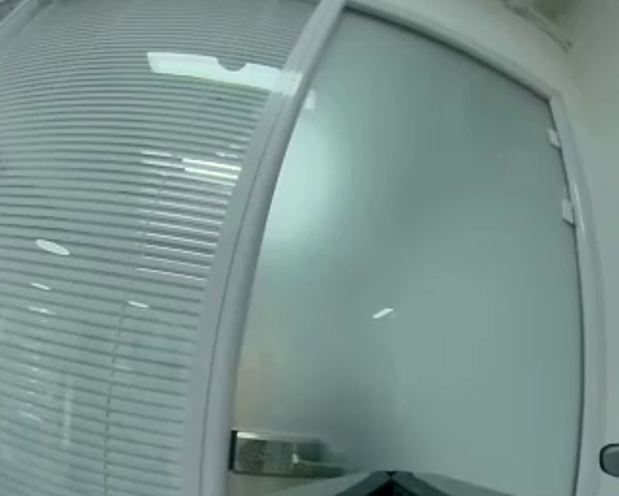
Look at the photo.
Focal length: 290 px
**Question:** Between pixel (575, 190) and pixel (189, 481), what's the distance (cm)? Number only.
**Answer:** 119.1

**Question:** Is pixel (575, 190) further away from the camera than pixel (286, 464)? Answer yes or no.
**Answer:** Yes.

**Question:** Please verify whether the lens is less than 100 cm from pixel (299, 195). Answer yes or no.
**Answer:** Yes.

